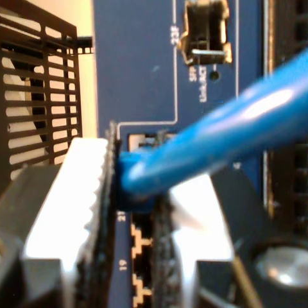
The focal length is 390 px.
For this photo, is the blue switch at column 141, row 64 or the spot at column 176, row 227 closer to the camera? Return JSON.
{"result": "spot at column 176, row 227"}
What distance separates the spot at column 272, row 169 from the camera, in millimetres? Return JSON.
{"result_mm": 88}
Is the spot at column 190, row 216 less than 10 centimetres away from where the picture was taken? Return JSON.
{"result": true}
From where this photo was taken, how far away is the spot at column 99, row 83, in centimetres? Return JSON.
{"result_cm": 10.2}
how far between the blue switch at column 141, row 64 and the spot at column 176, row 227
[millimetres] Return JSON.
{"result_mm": 46}
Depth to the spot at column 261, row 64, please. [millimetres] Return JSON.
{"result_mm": 95}
